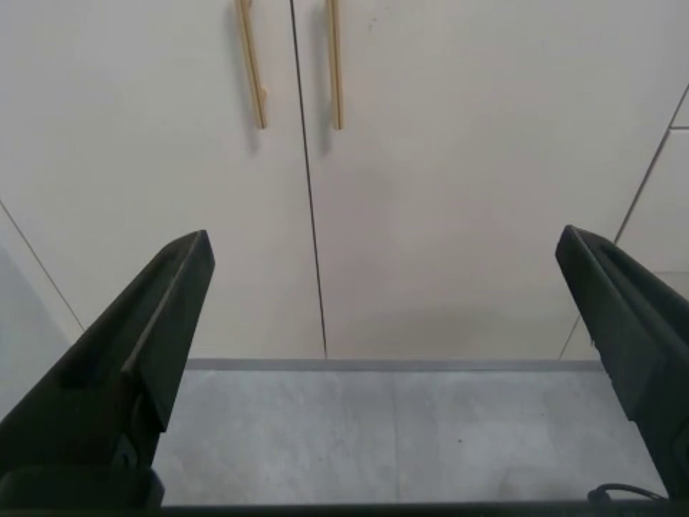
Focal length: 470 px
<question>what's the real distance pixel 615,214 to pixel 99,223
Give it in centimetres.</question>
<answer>about 68.1 cm</answer>
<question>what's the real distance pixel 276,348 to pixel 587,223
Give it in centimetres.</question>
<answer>about 52.1 cm</answer>
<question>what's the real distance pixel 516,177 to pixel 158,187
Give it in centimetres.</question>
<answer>about 44.1 cm</answer>
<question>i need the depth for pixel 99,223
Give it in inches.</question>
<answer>about 24.9 in</answer>
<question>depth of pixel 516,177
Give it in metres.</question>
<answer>about 0.564 m</answer>
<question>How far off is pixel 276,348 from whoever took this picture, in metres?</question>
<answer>about 0.808 m</answer>
